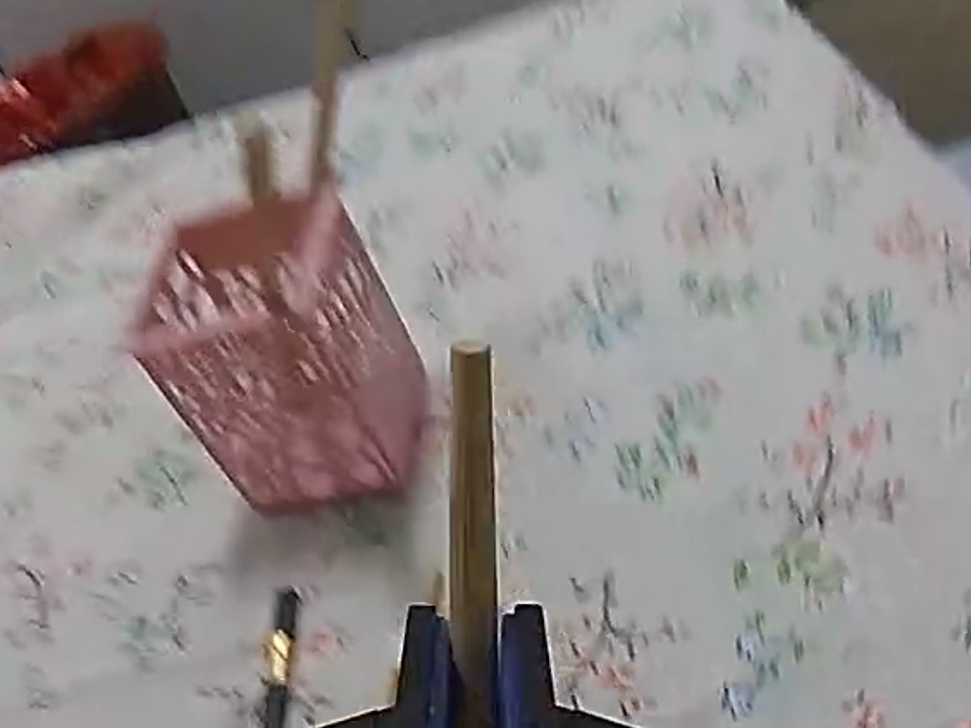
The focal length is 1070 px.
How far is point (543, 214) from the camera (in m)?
0.482
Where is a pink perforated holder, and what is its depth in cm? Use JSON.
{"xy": [303, 394], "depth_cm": 35.8}
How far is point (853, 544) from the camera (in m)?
0.310
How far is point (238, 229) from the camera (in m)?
0.389
